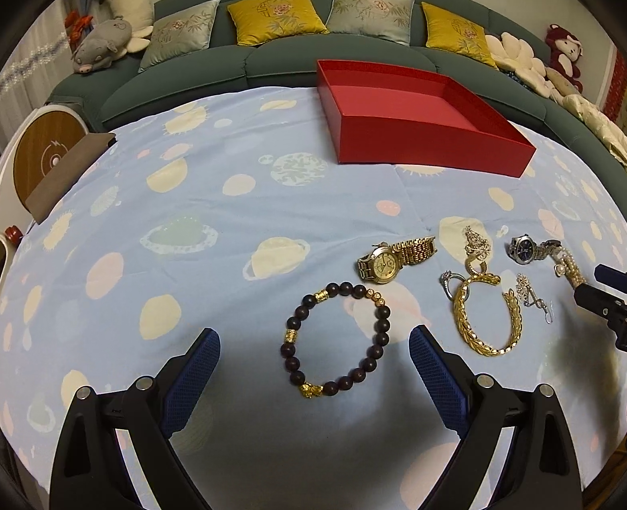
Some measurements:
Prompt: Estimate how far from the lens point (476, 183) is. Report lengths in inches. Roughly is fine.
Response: 8 inches

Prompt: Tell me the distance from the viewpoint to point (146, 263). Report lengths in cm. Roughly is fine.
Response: 16 centimeters

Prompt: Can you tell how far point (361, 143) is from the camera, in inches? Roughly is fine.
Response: 8 inches

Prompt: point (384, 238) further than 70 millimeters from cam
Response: Yes

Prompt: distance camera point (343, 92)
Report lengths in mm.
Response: 323 millimeters

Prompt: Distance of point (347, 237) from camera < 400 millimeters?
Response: Yes

